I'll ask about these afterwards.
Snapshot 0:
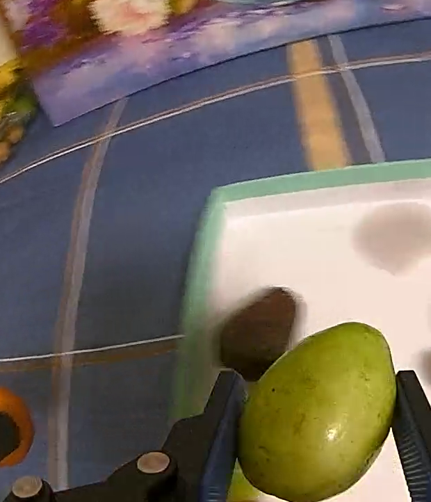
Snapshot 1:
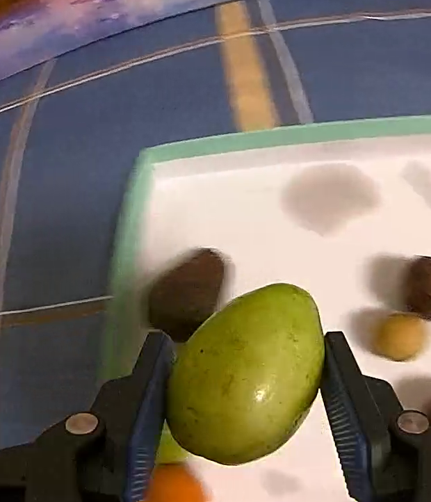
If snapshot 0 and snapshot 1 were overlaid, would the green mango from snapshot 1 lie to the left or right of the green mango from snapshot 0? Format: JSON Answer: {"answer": "left"}
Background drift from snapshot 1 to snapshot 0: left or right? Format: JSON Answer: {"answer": "right"}
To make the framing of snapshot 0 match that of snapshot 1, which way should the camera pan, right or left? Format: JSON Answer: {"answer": "right"}
